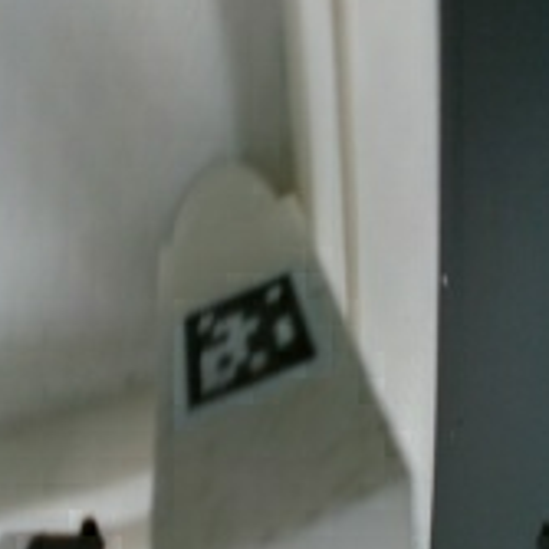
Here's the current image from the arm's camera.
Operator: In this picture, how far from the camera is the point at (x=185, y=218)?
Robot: Approx. 12.9cm
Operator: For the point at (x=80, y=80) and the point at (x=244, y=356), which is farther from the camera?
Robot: The point at (x=80, y=80)
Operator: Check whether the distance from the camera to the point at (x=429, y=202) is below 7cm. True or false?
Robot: False
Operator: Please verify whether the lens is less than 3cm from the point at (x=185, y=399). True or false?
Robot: False
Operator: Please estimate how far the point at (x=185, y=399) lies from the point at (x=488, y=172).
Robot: Approx. 11.6cm
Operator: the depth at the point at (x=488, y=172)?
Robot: Approx. 15.7cm
